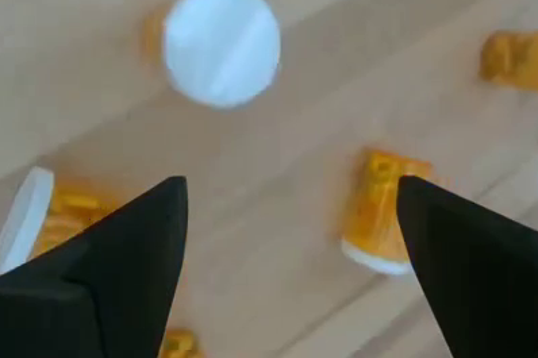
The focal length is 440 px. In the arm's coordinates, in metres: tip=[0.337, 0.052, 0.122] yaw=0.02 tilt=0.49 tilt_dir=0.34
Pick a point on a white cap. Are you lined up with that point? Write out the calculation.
White cap: at (221, 37)
Spot straight below the gripper: (163, 114)
Offset right in the picture: about 0.005 m
Offset up in the picture: about 0.039 m
Picture right, in the arm's axes = (cos(yaw), sin(yaw)) = (cos(0.02), sin(0.02)) = (1.000, 0.020)
Picture up, in the arm's axes = (-sin(yaw), cos(yaw)) = (-0.020, 1.000)
Move = offset right * picture right + offset up * picture up = 0.005 * (1.000, 0.020) + 0.039 * (-0.020, 1.000) = (0.004, 0.039) m
Target = tip + move = (0.337, 0.052) + (0.004, 0.039) = (0.341, 0.091) m
Length of the move = sqrt(0.004^2 + 0.039^2) = 0.039 m
Lined up (within 0.02 m)? 0.039 >= 0.02, so no
